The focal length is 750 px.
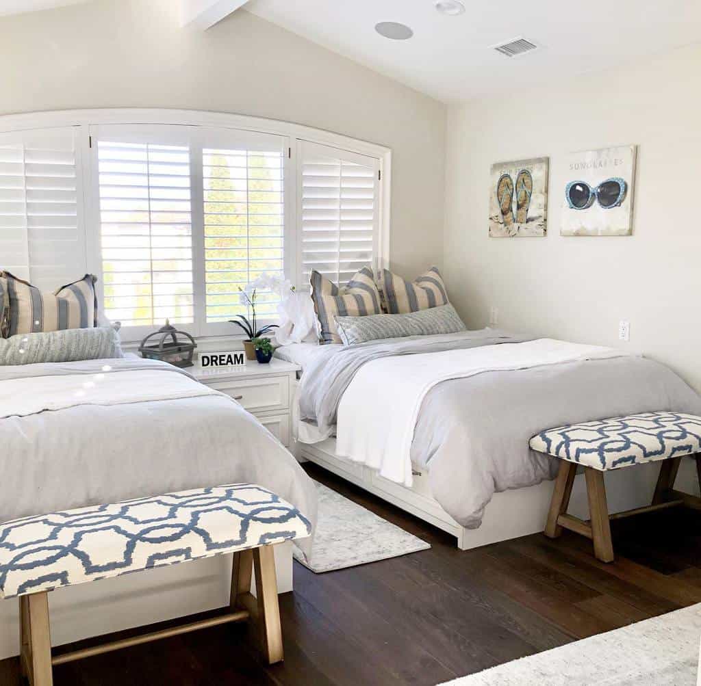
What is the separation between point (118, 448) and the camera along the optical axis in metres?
2.33

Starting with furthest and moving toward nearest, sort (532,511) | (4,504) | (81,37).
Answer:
(81,37) → (532,511) → (4,504)

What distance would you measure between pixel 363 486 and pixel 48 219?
2.14 m

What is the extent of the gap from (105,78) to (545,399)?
277 centimetres

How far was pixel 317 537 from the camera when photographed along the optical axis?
318 cm

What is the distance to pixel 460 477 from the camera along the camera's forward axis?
114 inches

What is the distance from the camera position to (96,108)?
3941 mm

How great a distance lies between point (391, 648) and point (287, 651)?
1.04 ft

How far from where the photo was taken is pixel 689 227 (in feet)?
11.8

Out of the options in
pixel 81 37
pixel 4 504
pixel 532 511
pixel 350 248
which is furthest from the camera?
pixel 350 248

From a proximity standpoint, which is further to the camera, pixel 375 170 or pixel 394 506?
pixel 375 170

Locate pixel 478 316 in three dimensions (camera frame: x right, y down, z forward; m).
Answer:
(0.84, -0.17, 4.93)

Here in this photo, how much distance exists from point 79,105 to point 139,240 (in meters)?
0.75

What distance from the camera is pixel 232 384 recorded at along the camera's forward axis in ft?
13.0

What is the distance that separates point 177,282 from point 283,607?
7.34 ft

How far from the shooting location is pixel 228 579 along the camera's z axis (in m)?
2.57

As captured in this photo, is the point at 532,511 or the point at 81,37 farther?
the point at 81,37

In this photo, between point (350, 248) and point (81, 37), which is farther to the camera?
point (350, 248)

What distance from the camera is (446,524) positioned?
315cm

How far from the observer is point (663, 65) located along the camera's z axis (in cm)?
366

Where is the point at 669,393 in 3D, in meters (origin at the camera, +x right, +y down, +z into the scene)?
(1.47, 0.23, 3.48)

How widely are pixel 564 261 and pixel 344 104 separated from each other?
1.66 meters

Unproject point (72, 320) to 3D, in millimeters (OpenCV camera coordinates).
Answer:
(-1297, -105, 3512)
